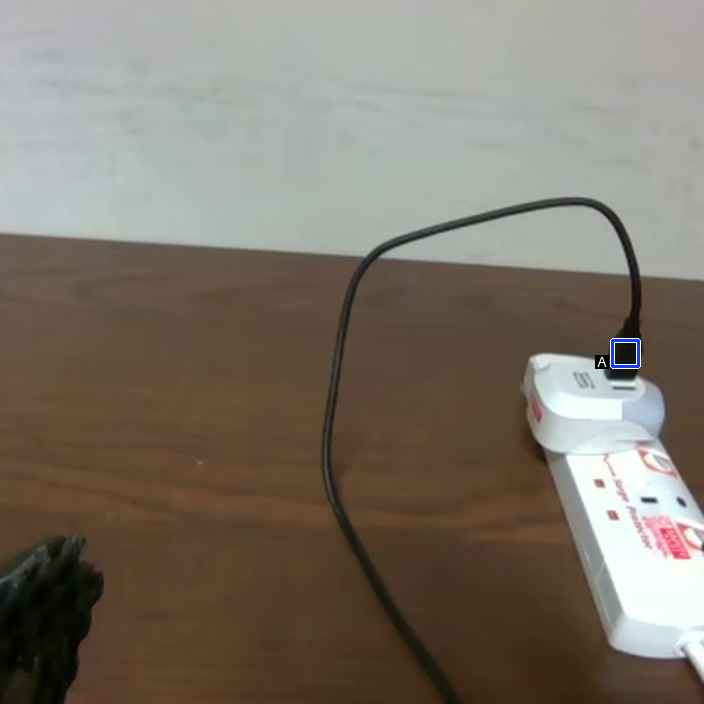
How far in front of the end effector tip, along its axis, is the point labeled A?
9.3 in

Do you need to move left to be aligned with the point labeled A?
No

